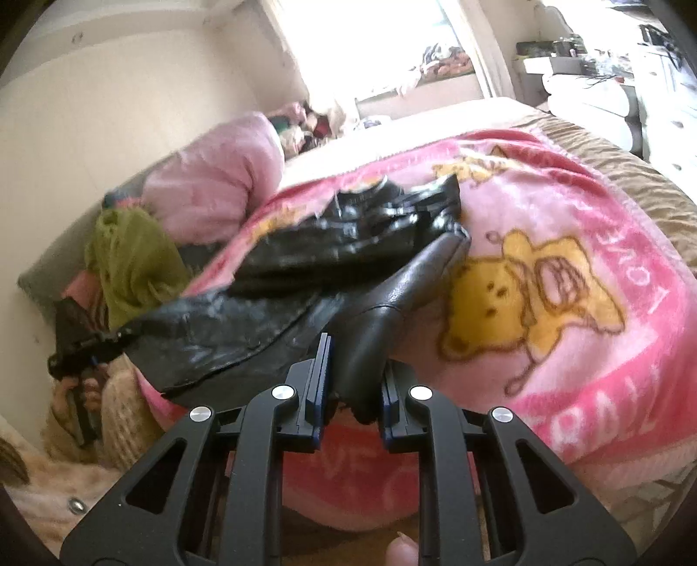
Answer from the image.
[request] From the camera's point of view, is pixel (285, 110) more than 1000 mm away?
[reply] yes
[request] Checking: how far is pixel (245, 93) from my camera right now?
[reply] 2544 mm
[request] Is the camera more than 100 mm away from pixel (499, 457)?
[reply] no
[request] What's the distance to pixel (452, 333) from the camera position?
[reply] 242 mm
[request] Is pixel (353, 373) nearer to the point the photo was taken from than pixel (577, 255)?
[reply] yes
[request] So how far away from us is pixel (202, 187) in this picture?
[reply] 849 mm
